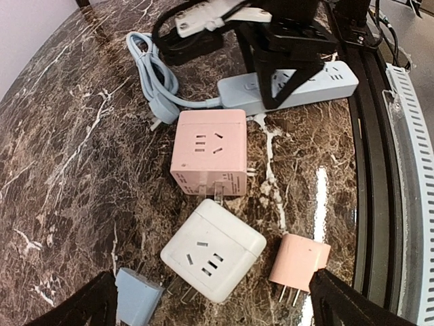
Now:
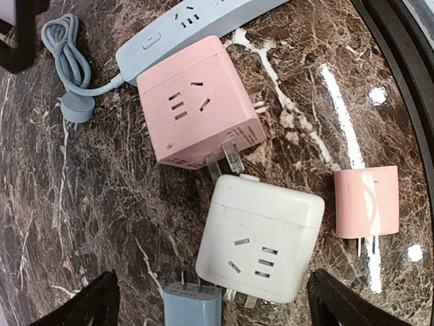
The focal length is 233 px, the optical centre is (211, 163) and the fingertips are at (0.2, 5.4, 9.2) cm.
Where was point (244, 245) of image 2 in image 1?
[203, 247]
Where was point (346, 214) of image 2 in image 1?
[280, 265]
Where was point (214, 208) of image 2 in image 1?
[194, 216]
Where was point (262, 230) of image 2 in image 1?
[219, 242]
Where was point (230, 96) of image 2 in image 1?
[235, 152]
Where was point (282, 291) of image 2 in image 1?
[215, 289]
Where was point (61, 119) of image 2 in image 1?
[99, 106]
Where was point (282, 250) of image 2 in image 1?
[226, 260]
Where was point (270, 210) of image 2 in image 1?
[230, 231]
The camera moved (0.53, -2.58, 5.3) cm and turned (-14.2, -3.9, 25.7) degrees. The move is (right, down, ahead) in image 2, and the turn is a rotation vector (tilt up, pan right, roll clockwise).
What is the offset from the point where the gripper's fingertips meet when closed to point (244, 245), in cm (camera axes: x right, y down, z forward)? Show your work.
Same point in image 1: (203, 247)
Lens distortion: small
Without the rotation = (203, 247) rotated by (14.2, 3.9, -25.7) degrees = (241, 180)
Disparity in y = 180 - 245 = -65 px
Pixels from centre = 180 - 163 = 17 px
Depth = (focal length * move down - pixels from centre * move ahead) / disparity = (233 * (-2.58) - 17 * 5.3) / (-65) = (-601.14 - 90.1) / (-65) = -691.24 / (-65) = 10.6 cm
Right of the camera: about 1.6 cm
Down from the camera: about 3.9 cm
Offset = (right, down, depth) - fingertips = (1.6, 3.9, 10.6) - (0.2, 5.4, 9.2) = (1.4, -1.5, 1.4) cm
Between the fingers? no
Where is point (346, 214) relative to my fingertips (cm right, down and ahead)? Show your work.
Same point in image 1: (280, 265)
Lens distortion: significant, but it mostly cancels in the depth
Without the rotation = (280, 265) rotated by (14.2, 3.9, -25.7) degrees = (317, 164)
Disparity in y = 164 - 214 = -50 px
Pixels from centre = 164 - 163 = 1 px
Depth = (focal length * move down - pixels from centre * move ahead) / disparity = (233 * (-2.58) - 1 * 5.3) / (-50) = (-601.14 - 5.3) / (-50) = -606.44 / (-50) = 12.1 cm
Right of the camera: about 8.1 cm
Down from the camera: about 3.0 cm
Offset = (right, down, depth) - fingertips = (8.1, 3.0, 12.1) - (0.2, 5.4, 9.2) = (7.9, -2.4, 2.9) cm
Between the fingers? no
